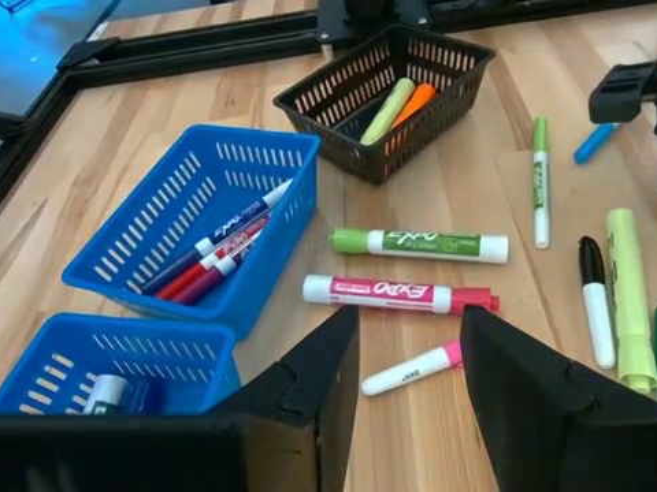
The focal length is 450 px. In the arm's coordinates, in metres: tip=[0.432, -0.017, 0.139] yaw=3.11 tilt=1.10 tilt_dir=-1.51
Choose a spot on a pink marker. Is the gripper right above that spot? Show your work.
Pink marker: pixel (389, 294)
Going straight down, the gripper lands at: (449, 488)
Offset right in the image ≈ -0.023 m
Offset up in the image ≈ 0.105 m
Image right, in the arm's axes = (cos(yaw), sin(yaw)) = (cos(3.11), sin(3.11)) = (-1.000, 0.032)
Image up, in the arm's axes = (-sin(yaw), cos(yaw)) = (-0.032, -1.000)
Move = offset right · image right + offset up · image up = -0.023 · (-1.000, 0.032) + 0.105 · (-0.032, -1.000) = (0.020, -0.106) m
Target = tip + move = (0.432, -0.017) + (0.020, -0.106) = (0.452, -0.123) m
Distance to move = √(0.020² + (-0.106)²) = 0.108 m
Lined up (within 0.02 m)? 0.108 ≥ 0.02, so no
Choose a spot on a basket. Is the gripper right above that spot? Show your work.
Basket: pixel (331, 104)
Going straight down, the gripper lands at: (449, 488)
Offset right in the image ≈ -0.067 m
Offset up in the image ≈ 0.304 m
Image right, in the arm's axes = (cos(yaw), sin(yaw)) = (cos(3.11), sin(3.11)) = (-1.000, 0.032)
Image up, in the arm's axes = (-sin(yaw), cos(yaw)) = (-0.032, -1.000)
Move = offset right · image right + offset up · image up = -0.067 · (-1.000, 0.032) + 0.304 · (-0.032, -1.000) = (0.057, -0.306) m
Target = tip + move = (0.432, -0.017) + (0.057, -0.306) = (0.489, -0.323) m
Distance to move = √(0.057² + (-0.306)²) = 0.311 m
Lined up (within 0.02 m)? 0.311 ≥ 0.02, so no
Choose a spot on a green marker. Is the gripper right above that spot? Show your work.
Green marker: pixel (483, 248)
Going straight down, the gripper lands at: (449, 488)
Offset right in the image ≈ 0.039 m
Offset up in the image ≈ 0.135 m
Image right, in the arm's axes = (cos(yaw), sin(yaw)) = (cos(3.11), sin(3.11)) = (-1.000, 0.032)
Image up, in the arm's axes = (-sin(yaw), cos(yaw)) = (-0.032, -1.000)
Move = offset right · image right + offset up · image up = 0.039 · (-1.000, 0.032) + 0.135 · (-0.032, -1.000) = (-0.043, -0.134) m
Target = tip + move = (0.432, -0.017) + (-0.043, -0.134) = (0.389, -0.151) m
Distance to move = √((-0.043)² + (-0.134)²) = 0.141 m
Lined up (within 0.02 m)? 0.141 ≥ 0.02, so no
